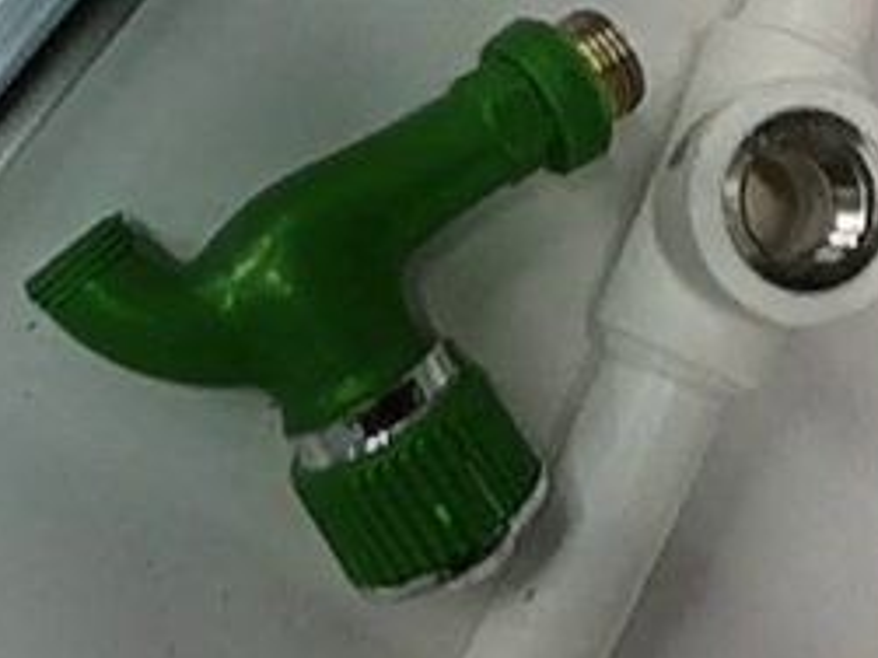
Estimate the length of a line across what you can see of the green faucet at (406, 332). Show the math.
Physical size ≈ 6.7 cm
Edge pixels: (323, 159), (506, 541)
Apparent size = √((506 - 323)² + (541 - 159)²) = 424 px
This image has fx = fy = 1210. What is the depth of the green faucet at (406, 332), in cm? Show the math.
Distance from the camera = focal length × physical size / apparent size = 1210 × 6.7 / 424 = 19.1 cm
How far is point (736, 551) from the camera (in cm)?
24.7
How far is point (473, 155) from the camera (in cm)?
19.2
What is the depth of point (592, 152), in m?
0.198
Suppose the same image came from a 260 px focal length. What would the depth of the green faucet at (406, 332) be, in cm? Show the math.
Distance from the camera = focal length × physical size / apparent size = 260 × 6.7 / 424 = 4.1 cm
